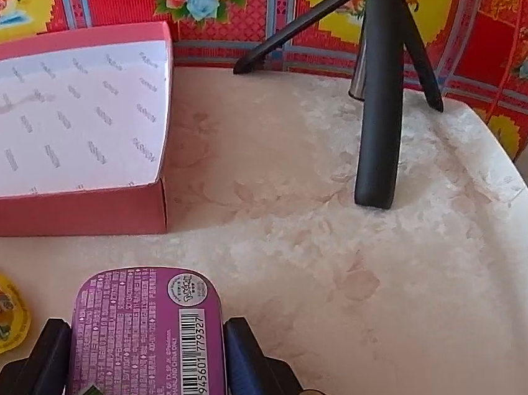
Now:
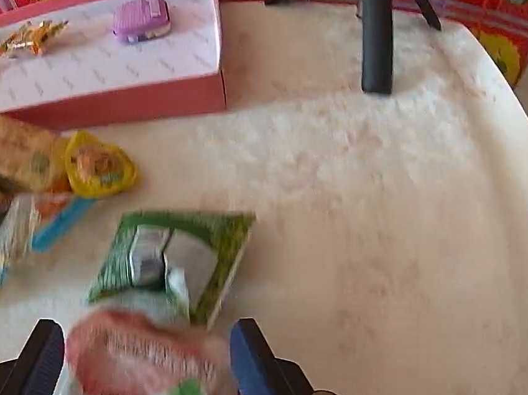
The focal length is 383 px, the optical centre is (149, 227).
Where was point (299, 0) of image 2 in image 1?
[276, 70]
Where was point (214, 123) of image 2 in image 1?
[148, 250]
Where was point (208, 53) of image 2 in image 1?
[152, 138]
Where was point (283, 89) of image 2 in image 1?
[250, 199]
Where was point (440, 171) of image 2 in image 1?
[451, 322]
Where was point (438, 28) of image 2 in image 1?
[439, 108]
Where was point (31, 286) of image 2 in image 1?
out of view
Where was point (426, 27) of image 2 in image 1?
[427, 107]
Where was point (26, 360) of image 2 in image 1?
on the gripper
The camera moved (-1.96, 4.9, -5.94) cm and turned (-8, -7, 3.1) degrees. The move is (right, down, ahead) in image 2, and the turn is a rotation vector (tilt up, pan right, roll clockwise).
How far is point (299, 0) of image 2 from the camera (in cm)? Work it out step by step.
Same point in image 1: (276, 70)
Lens distortion: too large to triangulate
Depth: about 28.4 cm
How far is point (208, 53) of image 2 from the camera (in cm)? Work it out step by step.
Same point in image 1: (152, 138)
Lens distortion: too large to triangulate
Depth: about 25.9 cm
